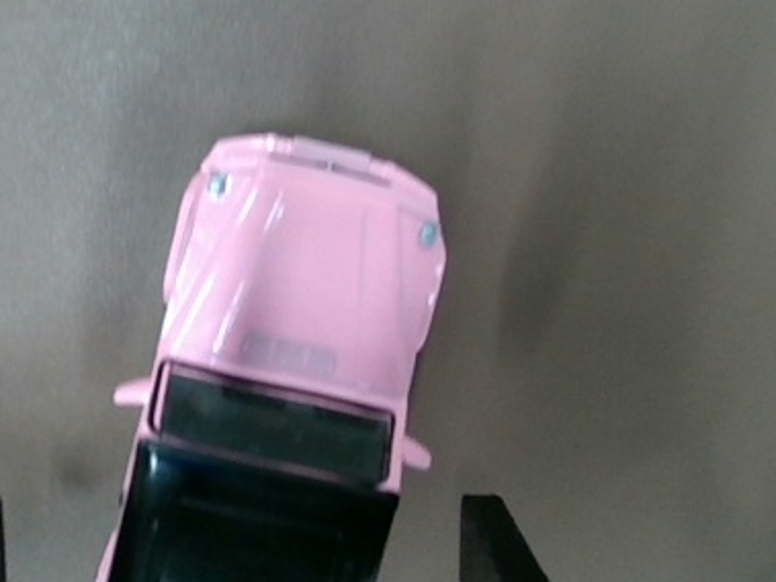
Is the jeep at [306, 292] further left than the gripper is?
no
Compute the depth of the jeep at [306, 292] in camera coordinates.
5.6 inches
Does the hand have to go higher or lower in its camera image to point at the jeep at [306, 292]?
up
